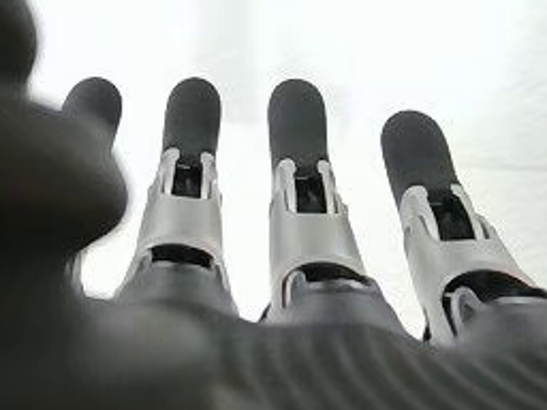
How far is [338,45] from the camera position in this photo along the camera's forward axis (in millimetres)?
571

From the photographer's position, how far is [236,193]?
644 mm

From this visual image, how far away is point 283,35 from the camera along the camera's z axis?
57.1cm

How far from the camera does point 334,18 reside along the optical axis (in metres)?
0.56

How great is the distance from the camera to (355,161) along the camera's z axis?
617mm

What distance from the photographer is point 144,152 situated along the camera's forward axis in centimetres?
63.0

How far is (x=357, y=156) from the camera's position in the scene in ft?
2.02
